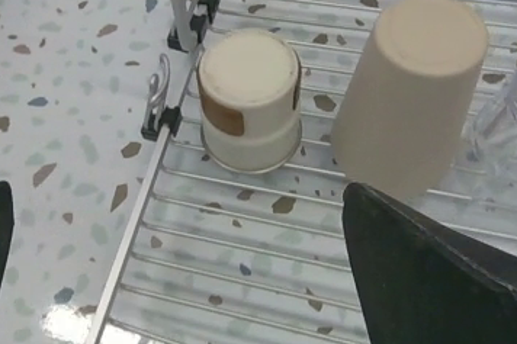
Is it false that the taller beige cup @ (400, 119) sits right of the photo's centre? No
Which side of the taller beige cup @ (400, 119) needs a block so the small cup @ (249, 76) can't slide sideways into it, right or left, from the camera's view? Left
